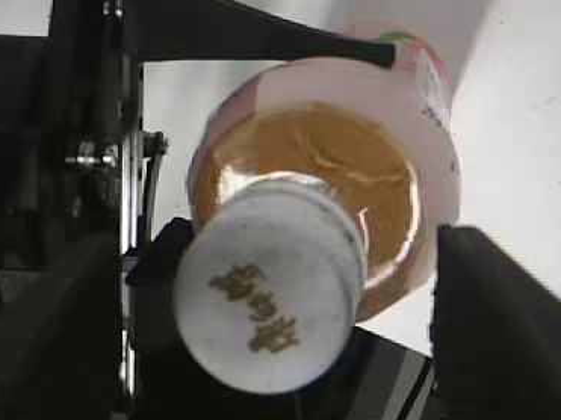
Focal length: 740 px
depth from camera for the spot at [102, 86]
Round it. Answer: 20 centimetres
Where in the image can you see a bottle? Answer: [404, 118]
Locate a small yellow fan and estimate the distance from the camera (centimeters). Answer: No small yellow fan in view, so I can't say.
